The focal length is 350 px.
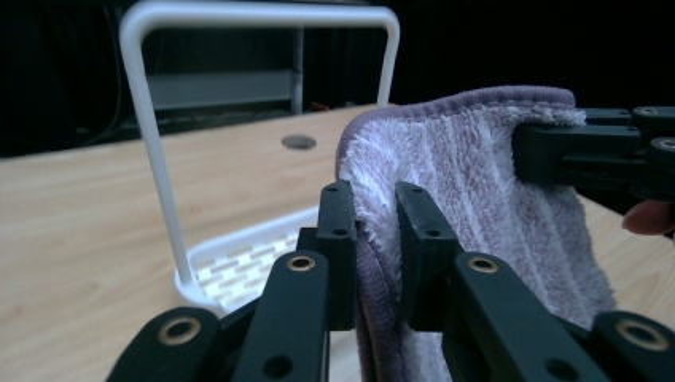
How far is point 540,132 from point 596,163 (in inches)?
0.77

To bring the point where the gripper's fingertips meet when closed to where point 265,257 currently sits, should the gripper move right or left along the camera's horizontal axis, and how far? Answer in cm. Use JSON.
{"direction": "left", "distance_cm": 6.8}

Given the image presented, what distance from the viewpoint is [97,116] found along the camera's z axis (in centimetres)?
167.8

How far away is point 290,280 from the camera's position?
6.2 centimetres

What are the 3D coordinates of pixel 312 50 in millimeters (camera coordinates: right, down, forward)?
(-159, -894, 2181)

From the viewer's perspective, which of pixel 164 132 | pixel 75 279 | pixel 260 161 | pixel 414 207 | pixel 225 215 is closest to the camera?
pixel 414 207

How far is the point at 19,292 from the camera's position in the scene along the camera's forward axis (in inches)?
9.59

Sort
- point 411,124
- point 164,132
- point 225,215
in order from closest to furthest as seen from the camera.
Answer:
point 411,124
point 225,215
point 164,132

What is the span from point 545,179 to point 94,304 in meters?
0.284

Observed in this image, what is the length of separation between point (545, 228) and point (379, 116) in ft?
0.250

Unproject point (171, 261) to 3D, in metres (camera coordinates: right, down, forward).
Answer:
(-0.135, 0.057, 0.280)

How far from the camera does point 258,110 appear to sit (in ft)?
7.001

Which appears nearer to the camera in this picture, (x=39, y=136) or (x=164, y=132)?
(x=39, y=136)

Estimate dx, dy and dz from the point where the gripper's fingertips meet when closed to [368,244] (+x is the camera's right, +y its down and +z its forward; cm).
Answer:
(-0.2, 0.6, -2.4)

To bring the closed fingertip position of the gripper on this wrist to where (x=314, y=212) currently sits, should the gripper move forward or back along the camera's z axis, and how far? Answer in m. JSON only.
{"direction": "forward", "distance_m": 0.200}

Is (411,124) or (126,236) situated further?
(126,236)

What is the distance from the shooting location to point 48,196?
33.3cm

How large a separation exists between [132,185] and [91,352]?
0.195m

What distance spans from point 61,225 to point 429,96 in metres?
1.397

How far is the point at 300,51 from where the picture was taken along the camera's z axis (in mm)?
1689

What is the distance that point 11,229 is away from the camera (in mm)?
292

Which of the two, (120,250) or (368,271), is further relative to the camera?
(120,250)

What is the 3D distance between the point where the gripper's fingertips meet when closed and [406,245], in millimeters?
31

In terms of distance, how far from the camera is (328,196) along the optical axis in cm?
9.0

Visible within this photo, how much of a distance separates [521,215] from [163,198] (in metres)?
0.178

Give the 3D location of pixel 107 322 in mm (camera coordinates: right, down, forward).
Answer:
(-155, 88, 231)

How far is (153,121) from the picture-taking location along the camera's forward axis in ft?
0.557
